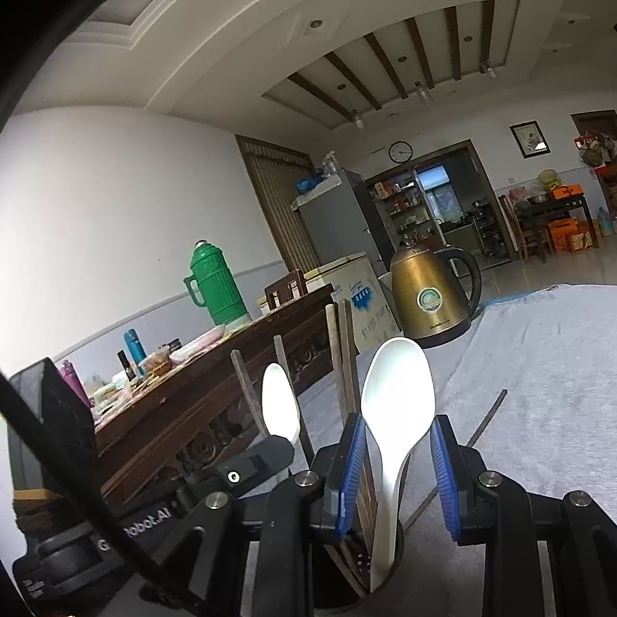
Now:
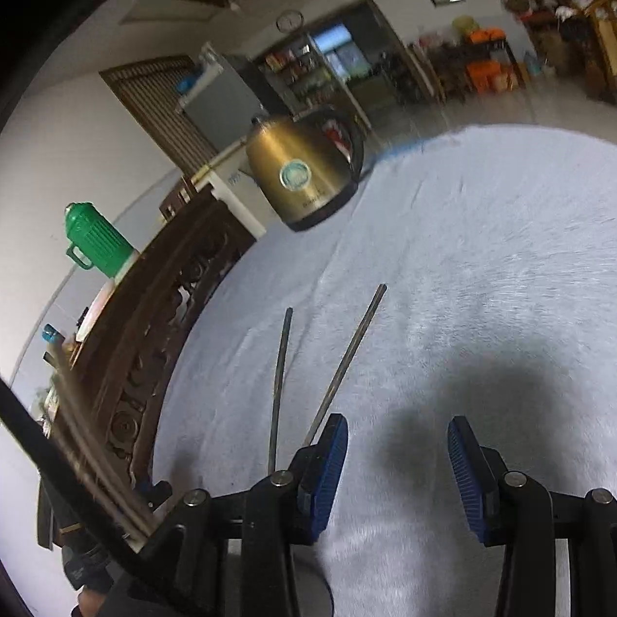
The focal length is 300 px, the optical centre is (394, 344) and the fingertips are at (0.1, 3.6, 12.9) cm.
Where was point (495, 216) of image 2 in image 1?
[586, 350]
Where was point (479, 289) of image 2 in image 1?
[577, 393]
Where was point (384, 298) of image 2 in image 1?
[506, 399]
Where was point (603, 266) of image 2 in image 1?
out of view
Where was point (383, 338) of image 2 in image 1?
[507, 422]
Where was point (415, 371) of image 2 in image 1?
[535, 440]
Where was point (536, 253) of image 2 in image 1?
[615, 371]
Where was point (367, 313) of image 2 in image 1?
[493, 407]
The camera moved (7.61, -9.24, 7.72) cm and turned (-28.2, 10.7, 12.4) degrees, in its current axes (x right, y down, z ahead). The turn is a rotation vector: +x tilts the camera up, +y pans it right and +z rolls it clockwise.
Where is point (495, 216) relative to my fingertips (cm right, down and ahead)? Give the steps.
Same point in image 1: (586, 350)
Lens distortion: too large to triangulate
Depth by eye: about 28.2 cm
Right of the camera: about 10.6 cm
Down from the camera: about -13.4 cm
From the fingertips = (right, down, depth) - fingertips = (10.6, -13.4, 28.2) - (0.1, 3.6, 12.9) = (10.5, -17.0, 15.3) cm
If I closed now, would that point be between the fingertips? no
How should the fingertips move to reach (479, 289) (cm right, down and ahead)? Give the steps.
Same point in image 1: (577, 393)
Lens distortion: too large to triangulate
Depth by eye: about 23.9 cm
Right of the camera: about 7.0 cm
Down from the camera: about -4.5 cm
From the fingertips = (right, down, depth) - fingertips = (7.0, -4.5, 23.9) - (0.1, 3.6, 12.9) = (6.9, -8.1, 11.0) cm
If I closed now, would that point be between the fingertips? no
